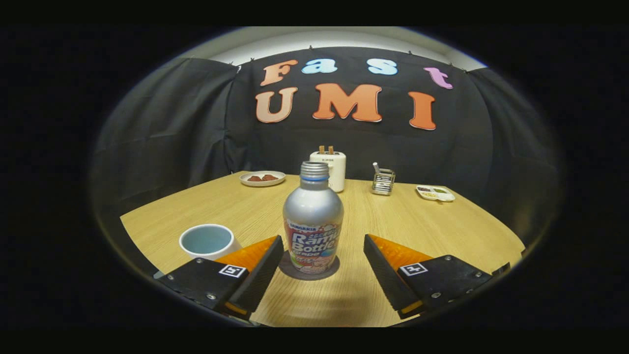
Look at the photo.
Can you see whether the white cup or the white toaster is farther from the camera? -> the white toaster
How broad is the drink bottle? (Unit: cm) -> 6.3 cm
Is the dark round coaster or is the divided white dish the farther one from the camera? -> the divided white dish
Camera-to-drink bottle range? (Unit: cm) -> 15.2 cm
